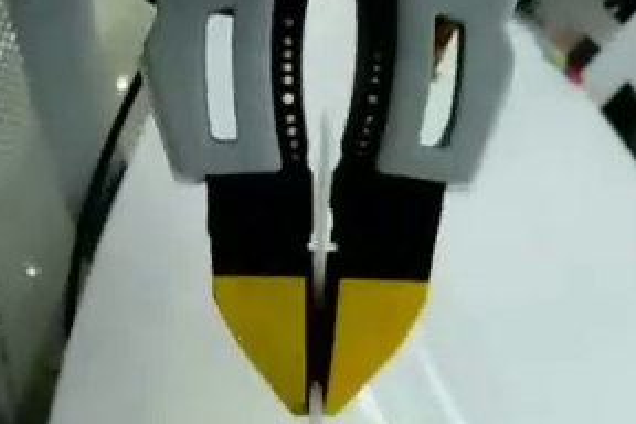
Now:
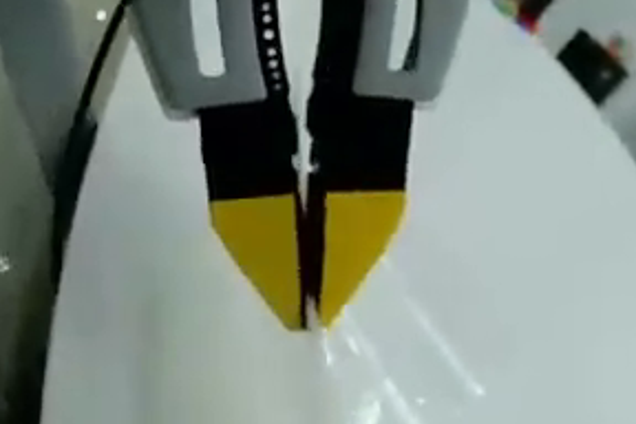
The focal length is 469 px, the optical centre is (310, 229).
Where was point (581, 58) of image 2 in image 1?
[625, 111]
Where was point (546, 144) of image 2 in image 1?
[583, 203]
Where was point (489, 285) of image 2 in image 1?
[511, 353]
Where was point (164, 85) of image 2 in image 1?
[173, 147]
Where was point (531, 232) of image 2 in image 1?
[559, 297]
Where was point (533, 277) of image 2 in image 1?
[557, 344]
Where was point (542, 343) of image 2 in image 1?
[558, 414]
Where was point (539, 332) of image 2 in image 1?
[557, 402]
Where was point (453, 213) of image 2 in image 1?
[482, 274]
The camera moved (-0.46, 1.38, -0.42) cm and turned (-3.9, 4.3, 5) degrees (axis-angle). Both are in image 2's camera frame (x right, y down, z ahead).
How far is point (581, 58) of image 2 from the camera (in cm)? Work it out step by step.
In image 1: (625, 111)
Lens distortion: too large to triangulate
Depth by eye ~ 202.8 cm
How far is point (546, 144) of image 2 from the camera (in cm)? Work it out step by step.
In image 1: (583, 203)
Lens distortion: too large to triangulate
Depth by eye ~ 62.4 cm
